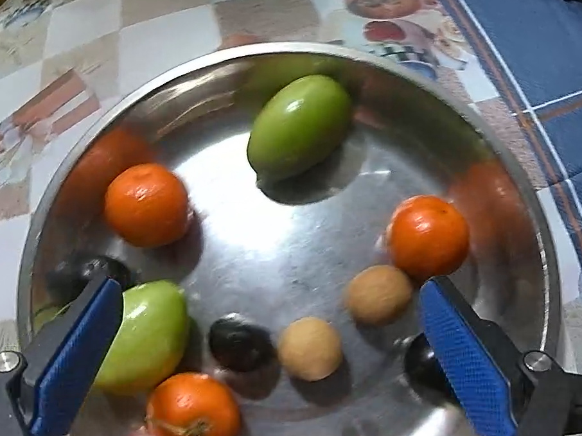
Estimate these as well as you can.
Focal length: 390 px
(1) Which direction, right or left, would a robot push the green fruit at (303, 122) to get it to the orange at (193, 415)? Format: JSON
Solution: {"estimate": "left"}
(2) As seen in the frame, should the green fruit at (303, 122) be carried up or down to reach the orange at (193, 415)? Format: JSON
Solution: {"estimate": "down"}
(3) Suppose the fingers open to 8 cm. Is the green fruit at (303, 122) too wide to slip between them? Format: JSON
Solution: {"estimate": false}
